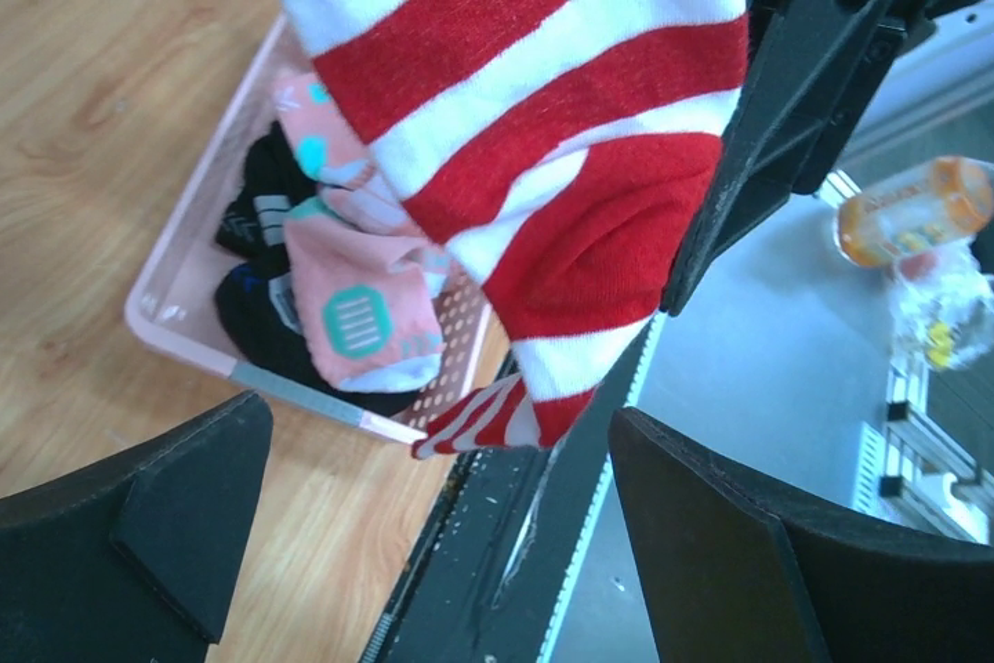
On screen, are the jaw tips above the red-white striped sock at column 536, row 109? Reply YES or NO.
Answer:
NO
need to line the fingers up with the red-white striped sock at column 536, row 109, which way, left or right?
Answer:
right
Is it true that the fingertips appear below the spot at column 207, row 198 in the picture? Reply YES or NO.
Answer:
YES
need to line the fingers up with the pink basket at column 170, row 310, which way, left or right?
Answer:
left
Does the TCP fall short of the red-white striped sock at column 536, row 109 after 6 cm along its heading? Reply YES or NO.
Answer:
NO
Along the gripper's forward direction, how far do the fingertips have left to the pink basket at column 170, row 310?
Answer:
18.6 cm
